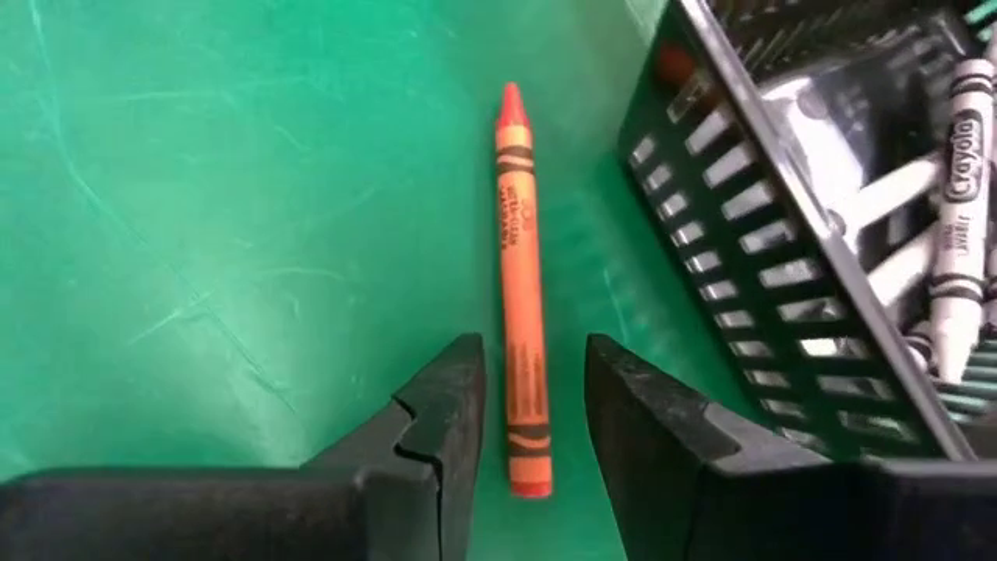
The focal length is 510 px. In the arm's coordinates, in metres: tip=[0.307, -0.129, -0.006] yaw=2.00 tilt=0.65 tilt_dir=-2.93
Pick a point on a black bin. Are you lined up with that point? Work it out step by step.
Black bin: pixel (779, 267)
Going straight down, the gripper lands at: (544, 361)
Gap right in the image ≈ 0.031 m
Gap up in the image ≈ 0.012 m
Image right, in the arm's axes = (cos(yaw), sin(yaw)) = (cos(2.00), sin(2.00)) = (-0.416, 0.909)
Image up, in the arm's axes = (-sin(yaw), cos(yaw)) = (-0.909, -0.416)
Move = gap right × image right + gap up × image up = 0.031 × (-0.416, 0.909) + 0.012 × (-0.909, -0.416) = (-0.024, 0.023) m
Goal = tip + move = (0.307, -0.129) + (-0.024, 0.023) = (0.283, -0.106) m
Length of the move = √((-0.024)² + 0.023²) = 0.033 m
Lined up (within 0.02 m)? 0.033 ≥ 0.02, so no
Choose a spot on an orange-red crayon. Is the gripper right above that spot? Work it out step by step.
Orange-red crayon: pixel (522, 296)
Going straight down, the gripper lands at: (544, 361)
Gap right in the image ≈ -0.006 m
Gap up in the image ≈ 0.013 m
Image right, in the arm's axes = (cos(yaw), sin(yaw)) = (cos(2.00), sin(2.00)) = (-0.416, 0.909)
Image up, in the arm's axes = (-sin(yaw), cos(yaw)) = (-0.909, -0.416)
Move = gap right × image right + gap up × image up = -0.006 × (-0.416, 0.909) + 0.013 × (-0.909, -0.416) = (-0.009, -0.011) m
Goal = tip + move = (0.307, -0.129) + (-0.009, -0.011) = (0.298, -0.140) m
Length of the move = √((-0.009)² + (-0.011)²) = 0.014 m
Lined up (within 0.02 m)? 0.014 < 0.02, so yes
